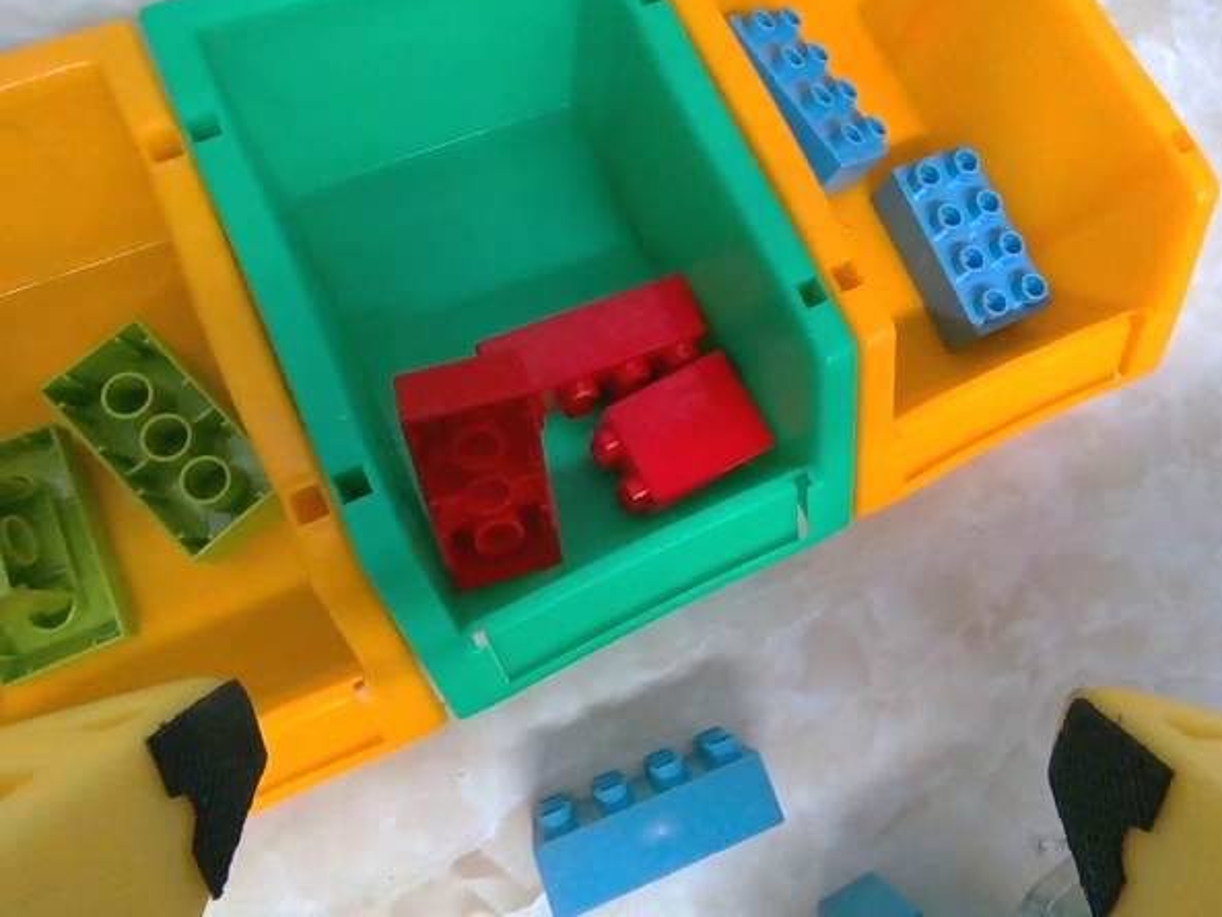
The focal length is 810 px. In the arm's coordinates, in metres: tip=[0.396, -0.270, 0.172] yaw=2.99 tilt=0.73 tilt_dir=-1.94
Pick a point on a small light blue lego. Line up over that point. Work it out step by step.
Small light blue lego: at (955, 235)
Going straight down, the gripper lands at: (554, 675)
Offset right in the image ≈ 0.125 m
Offset up in the image ≈ 0.140 m
Image right, in the arm's axes = (cos(yaw), sin(yaw)) = (cos(2.99), sin(2.99)) = (-0.989, 0.151)
Image up, in the arm's axes = (-sin(yaw), cos(yaw)) = (-0.151, -0.989)
Move = offset right · image right + offset up · image up = 0.125 · (-0.989, 0.151) + 0.140 · (-0.151, -0.989) = (-0.145, -0.120) m
New position = tip + move = (0.396, -0.270) + (-0.145, -0.120) = (0.251, -0.390) m
Length of the move = √((-0.145)² + (-0.120)²) = 0.188 m
Lined up to begin with (within 0.02 m)? 0.188 ≥ 0.02, so no
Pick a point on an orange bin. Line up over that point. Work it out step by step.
Orange bin: at (973, 40)
Going straight down, the gripper lands at: (554, 675)
Offset right in the image ≈ 0.127 m
Offset up in the image ≈ 0.201 m
Image right, in the arm's axes = (cos(yaw), sin(yaw)) = (cos(2.99), sin(2.99)) = (-0.989, 0.151)
Image up, in the arm's axes = (-sin(yaw), cos(yaw)) = (-0.151, -0.989)
Move = offset right · image right + offset up · image up = 0.127 · (-0.989, 0.151) + 0.201 · (-0.151, -0.989) = (-0.156, -0.180) m
New position = tip + move = (0.396, -0.270) + (-0.156, -0.180) = (0.240, -0.450) m
Length of the move = √((-0.156)² + (-0.180)²) = 0.238 m
Lined up to begin with (within 0.02 m)? 0.238 ≥ 0.02, so no
